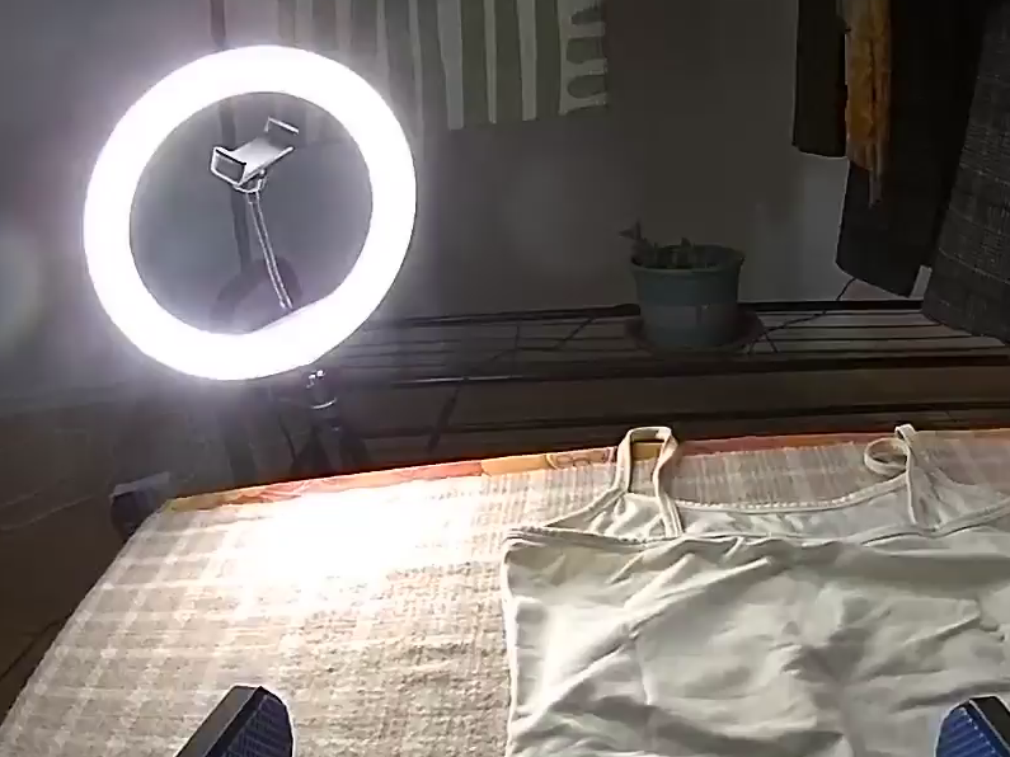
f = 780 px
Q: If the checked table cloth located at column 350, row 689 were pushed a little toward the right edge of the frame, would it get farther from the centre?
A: No.
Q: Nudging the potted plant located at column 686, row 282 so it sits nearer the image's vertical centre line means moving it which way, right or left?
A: Left.
